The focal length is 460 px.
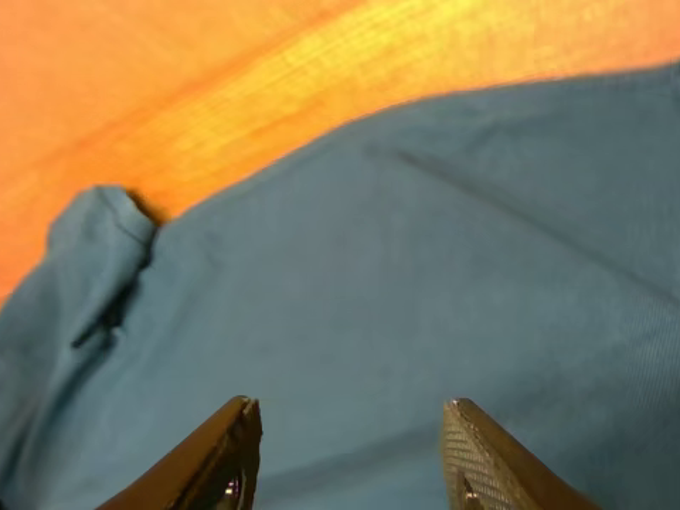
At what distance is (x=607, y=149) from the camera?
213mm

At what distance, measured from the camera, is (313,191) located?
12.19 inches

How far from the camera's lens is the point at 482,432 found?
7.4 cm

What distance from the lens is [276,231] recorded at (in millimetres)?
319

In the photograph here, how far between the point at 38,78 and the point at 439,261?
0.41 m

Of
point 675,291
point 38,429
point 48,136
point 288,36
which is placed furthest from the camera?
point 48,136

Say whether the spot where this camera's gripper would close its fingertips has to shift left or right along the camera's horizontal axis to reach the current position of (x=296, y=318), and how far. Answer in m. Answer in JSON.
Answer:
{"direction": "left", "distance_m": 0.029}

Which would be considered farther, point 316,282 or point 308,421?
point 316,282

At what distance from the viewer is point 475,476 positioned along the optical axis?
0.240ft

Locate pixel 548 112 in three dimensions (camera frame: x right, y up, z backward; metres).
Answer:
(0.108, 0.073, -0.233)

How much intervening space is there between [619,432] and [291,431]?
0.17 meters

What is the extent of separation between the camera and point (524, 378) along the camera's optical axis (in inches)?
8.22

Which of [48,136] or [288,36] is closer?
[288,36]

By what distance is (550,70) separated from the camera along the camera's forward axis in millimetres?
238

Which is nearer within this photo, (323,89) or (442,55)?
(442,55)

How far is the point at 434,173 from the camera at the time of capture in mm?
262

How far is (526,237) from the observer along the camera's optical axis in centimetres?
22.4

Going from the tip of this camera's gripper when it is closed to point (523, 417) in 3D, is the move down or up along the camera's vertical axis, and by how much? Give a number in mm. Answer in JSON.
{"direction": "down", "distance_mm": 39}

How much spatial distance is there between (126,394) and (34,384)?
0.14m

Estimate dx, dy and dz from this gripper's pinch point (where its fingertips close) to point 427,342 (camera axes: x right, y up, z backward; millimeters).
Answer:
(44, -11, -144)

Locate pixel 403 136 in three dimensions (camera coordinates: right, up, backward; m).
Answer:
(0.039, 0.072, -0.280)

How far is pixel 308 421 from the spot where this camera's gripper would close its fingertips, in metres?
0.18

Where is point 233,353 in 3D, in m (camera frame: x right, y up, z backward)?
(-0.072, -0.067, -0.313)

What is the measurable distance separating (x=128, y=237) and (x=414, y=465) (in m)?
0.29

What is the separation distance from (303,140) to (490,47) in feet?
0.45

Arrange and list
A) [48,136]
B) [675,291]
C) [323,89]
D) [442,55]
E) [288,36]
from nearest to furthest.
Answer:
[675,291], [442,55], [323,89], [288,36], [48,136]

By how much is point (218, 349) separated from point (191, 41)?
24.9 cm
